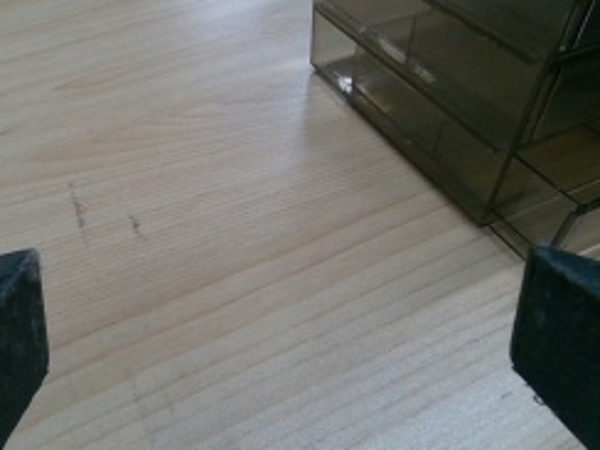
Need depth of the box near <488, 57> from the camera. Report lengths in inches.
~7.3 inches
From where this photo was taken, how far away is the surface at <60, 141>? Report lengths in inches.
~9.7 inches
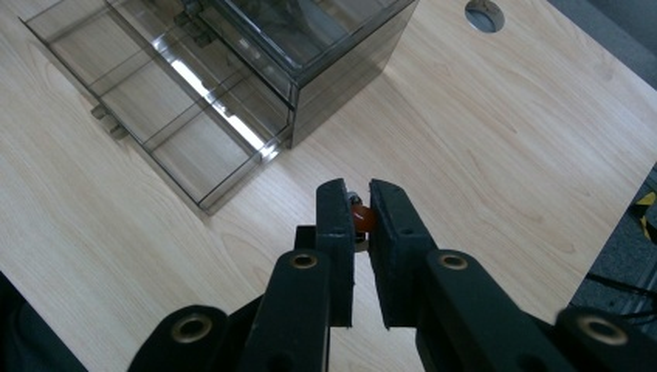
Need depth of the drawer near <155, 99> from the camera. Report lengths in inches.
~12.1 inches
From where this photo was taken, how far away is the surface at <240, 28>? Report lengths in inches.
~8.7 inches
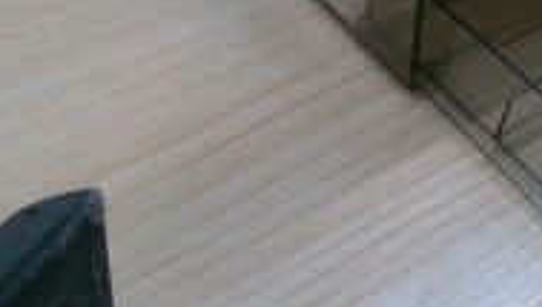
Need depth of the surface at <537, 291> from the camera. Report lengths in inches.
~5.9 inches
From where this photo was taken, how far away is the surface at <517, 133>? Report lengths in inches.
~7.1 inches
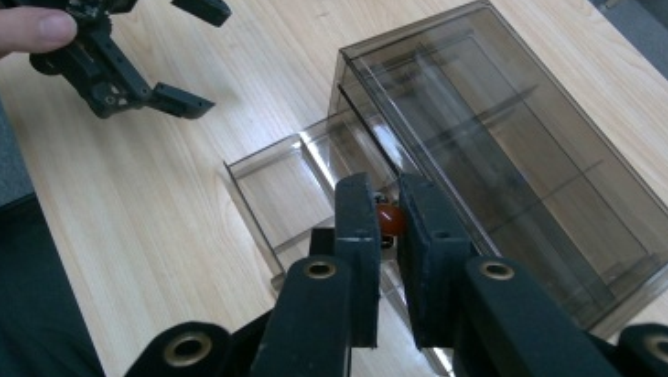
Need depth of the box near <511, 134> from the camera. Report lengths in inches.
~10.9 inches
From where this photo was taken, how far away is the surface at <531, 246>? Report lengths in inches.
~9.8 inches
